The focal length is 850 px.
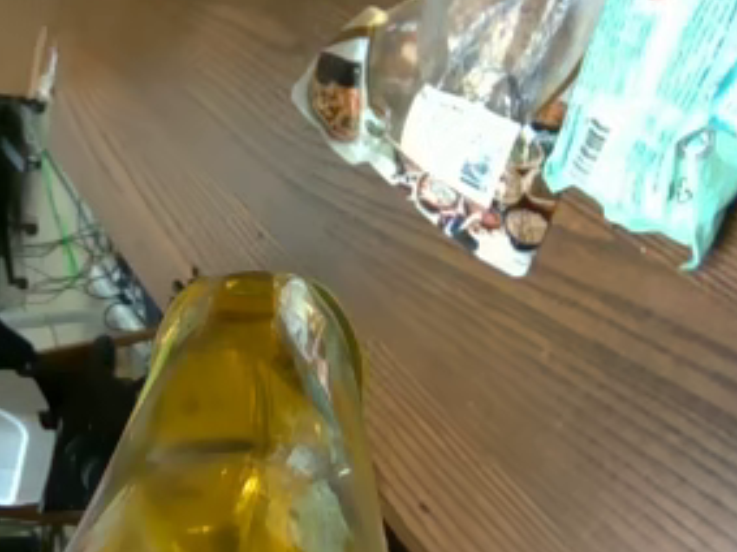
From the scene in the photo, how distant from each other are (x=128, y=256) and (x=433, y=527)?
1.419ft

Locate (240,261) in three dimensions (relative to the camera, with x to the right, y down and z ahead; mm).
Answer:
(-90, -10, 588)

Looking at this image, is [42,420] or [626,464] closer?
[626,464]

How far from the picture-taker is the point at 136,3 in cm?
72.9

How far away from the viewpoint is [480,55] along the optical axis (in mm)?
361

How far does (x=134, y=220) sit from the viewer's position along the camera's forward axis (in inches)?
29.13

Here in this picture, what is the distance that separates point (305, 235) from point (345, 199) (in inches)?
1.68

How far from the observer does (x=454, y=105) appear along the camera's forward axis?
0.38 metres

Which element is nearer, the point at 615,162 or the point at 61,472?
the point at 615,162

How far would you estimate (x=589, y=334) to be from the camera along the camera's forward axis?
1.183ft

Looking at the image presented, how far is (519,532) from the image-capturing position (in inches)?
15.28

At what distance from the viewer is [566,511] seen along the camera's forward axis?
36.9cm

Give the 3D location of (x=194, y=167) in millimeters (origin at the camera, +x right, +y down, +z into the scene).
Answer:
(-134, -83, 642)

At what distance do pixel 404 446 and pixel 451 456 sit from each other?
0.118 ft

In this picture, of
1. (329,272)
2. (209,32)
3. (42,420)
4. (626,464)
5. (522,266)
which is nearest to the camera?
(626,464)

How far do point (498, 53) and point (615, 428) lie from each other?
6.13 inches

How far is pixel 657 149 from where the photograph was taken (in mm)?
309

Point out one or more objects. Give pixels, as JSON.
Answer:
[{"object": "bottle", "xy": [235, 506]}]
